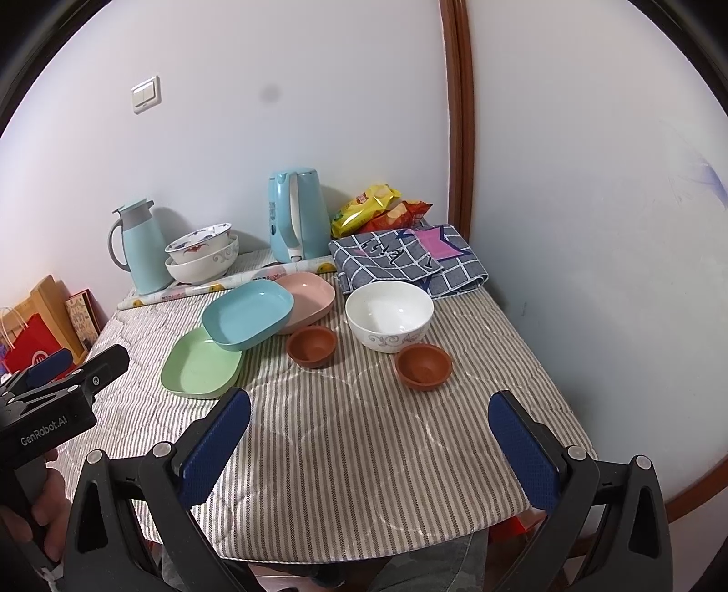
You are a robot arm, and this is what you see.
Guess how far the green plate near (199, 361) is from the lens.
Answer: About 389 mm.
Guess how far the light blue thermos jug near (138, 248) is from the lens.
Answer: About 504 mm.
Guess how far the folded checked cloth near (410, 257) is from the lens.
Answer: About 533 mm.
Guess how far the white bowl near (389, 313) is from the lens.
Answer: About 432 mm.
